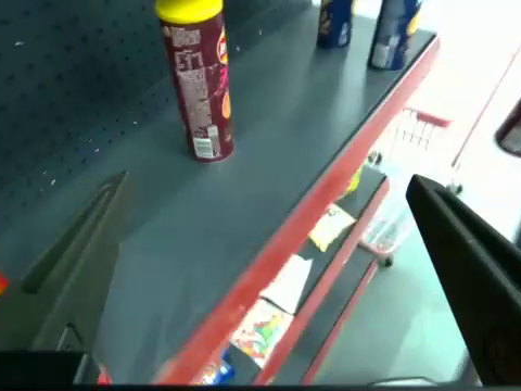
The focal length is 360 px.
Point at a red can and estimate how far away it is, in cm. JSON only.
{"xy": [192, 22], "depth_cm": 36.2}
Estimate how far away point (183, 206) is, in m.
0.456
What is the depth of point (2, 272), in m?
0.413
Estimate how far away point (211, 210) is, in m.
0.449
